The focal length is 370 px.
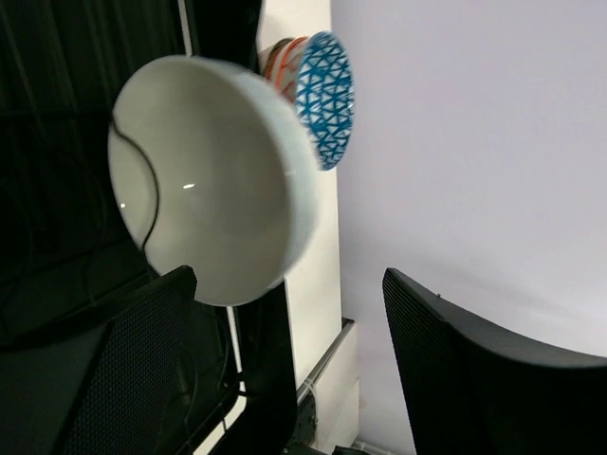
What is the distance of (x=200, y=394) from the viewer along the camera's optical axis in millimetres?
298

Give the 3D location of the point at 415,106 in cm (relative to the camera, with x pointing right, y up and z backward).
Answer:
(16.8, 18.3, -54.7)

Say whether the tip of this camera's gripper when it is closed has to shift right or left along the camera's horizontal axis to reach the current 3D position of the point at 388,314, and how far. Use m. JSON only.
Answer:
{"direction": "right", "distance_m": 0.039}

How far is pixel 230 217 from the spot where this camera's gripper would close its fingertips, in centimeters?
6.4

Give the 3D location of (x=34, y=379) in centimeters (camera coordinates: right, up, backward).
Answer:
(-4.5, -2.5, -6.2)

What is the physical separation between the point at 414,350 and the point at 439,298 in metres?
0.02

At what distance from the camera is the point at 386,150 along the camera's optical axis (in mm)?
585

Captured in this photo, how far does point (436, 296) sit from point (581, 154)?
498mm

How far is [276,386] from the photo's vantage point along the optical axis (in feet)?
0.96

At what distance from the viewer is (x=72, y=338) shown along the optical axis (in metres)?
0.07

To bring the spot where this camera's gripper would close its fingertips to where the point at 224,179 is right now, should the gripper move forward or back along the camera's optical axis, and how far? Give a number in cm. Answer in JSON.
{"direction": "forward", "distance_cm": 4.5}

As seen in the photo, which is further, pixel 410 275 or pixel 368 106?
pixel 410 275

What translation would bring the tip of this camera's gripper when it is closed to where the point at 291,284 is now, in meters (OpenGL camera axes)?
(-0.008, -0.054, -0.337)

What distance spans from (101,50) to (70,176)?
72 mm

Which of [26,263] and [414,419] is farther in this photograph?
[26,263]

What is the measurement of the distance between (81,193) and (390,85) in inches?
18.72

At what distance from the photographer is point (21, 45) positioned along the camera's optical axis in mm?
171

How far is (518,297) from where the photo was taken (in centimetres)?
56.3

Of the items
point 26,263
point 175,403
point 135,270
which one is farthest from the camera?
point 175,403

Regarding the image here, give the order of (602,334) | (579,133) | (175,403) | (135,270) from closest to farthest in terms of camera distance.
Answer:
(135,270)
(175,403)
(579,133)
(602,334)

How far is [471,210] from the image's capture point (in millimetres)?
556

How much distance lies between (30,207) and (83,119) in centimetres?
5.4

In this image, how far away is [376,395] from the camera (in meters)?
0.75

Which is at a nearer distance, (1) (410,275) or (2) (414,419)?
(2) (414,419)

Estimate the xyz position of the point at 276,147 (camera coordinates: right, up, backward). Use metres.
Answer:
(-0.010, 0.033, -0.148)

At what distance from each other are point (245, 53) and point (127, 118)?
0.07 m

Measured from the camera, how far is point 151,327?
10.8 cm
